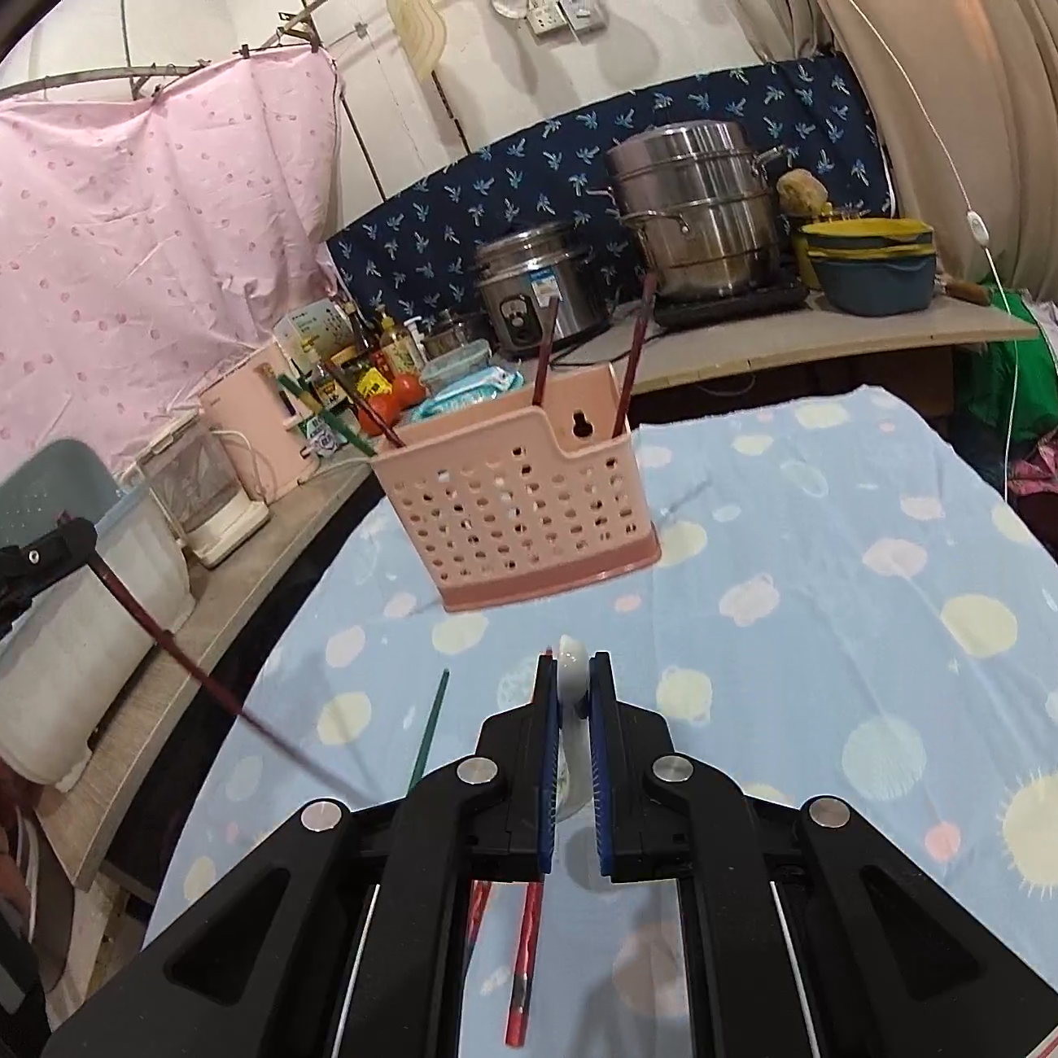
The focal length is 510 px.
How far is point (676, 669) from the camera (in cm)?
29.7
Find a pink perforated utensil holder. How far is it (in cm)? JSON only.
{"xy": [515, 501], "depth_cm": 35.4}
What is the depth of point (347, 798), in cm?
28.5
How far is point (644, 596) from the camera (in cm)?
35.9
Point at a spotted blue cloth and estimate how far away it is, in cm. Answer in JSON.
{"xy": [850, 622], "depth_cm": 27.5}
